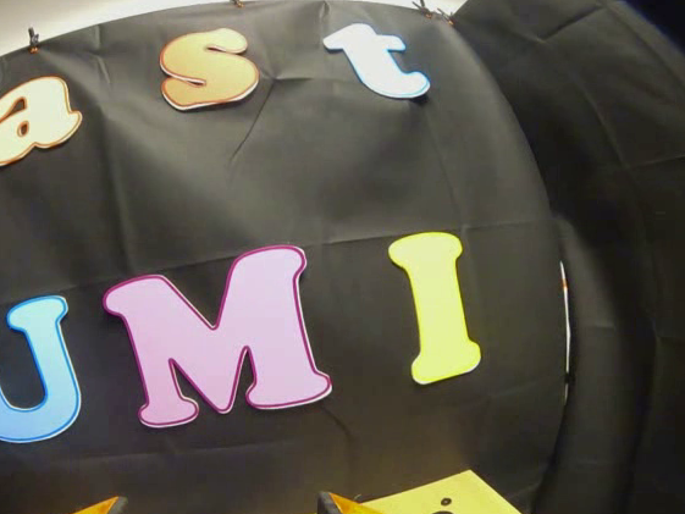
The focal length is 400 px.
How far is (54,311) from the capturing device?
0.56m

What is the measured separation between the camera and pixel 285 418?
671mm

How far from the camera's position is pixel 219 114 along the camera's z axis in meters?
0.72

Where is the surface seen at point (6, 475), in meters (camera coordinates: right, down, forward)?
(-0.665, 0.495, 0.458)

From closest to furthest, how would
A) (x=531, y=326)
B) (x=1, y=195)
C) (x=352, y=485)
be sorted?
(x=1, y=195) → (x=352, y=485) → (x=531, y=326)

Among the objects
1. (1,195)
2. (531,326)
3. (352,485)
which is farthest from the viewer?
(531,326)

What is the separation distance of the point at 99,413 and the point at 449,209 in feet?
2.83

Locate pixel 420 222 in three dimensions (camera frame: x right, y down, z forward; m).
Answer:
(0.165, -0.084, 0.811)

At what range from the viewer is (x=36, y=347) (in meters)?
0.54

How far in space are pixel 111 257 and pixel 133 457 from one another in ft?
1.48

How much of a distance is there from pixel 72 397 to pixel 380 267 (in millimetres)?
658

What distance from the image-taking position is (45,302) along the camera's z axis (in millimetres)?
559

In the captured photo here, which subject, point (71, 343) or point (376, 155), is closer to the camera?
point (71, 343)

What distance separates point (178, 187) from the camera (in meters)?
0.66

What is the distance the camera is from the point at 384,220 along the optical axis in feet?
2.57

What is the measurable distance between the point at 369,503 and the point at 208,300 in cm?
61.5

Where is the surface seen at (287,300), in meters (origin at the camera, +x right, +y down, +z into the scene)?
(-0.097, 0.089, 0.690)

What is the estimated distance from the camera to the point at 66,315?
57.2 cm

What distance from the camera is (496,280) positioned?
2.781 feet

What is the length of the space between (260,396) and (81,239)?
0.47 metres

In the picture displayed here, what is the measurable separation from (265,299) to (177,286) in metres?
0.16

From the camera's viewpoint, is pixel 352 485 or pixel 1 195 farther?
pixel 352 485

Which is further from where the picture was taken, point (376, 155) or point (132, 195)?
point (376, 155)
